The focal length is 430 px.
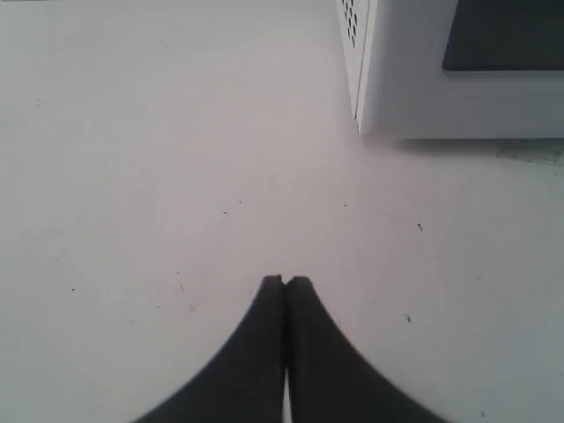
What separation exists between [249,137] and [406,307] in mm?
215

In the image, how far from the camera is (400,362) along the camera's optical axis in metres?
0.245

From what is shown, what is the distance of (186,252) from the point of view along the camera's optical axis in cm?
30.7

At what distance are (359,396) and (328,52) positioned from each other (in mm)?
525

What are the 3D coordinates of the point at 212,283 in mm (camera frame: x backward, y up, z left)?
(-286, -60, 45)

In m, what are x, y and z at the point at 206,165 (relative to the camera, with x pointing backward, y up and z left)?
(-0.379, 0.023, 0.065)

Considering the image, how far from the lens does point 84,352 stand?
251 millimetres

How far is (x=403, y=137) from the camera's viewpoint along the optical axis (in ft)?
1.211

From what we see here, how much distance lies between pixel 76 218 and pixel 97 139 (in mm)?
104

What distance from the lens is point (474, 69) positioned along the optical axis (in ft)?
1.092

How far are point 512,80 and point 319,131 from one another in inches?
6.45

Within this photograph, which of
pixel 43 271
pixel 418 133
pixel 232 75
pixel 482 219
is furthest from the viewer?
pixel 232 75

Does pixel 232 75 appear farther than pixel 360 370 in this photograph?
Yes

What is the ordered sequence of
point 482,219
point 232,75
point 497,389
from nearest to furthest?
1. point 497,389
2. point 482,219
3. point 232,75

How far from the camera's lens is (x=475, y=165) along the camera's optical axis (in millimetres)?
378

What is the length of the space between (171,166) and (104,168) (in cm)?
5.8

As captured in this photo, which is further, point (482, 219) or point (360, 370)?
point (482, 219)

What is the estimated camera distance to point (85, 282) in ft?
0.947

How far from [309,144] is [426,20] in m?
0.144

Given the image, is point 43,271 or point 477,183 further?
point 477,183

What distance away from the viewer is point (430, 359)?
24.6 cm

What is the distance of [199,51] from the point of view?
55.1 centimetres

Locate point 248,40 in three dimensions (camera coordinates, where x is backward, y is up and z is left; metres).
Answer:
(-0.578, 0.202, 0.043)
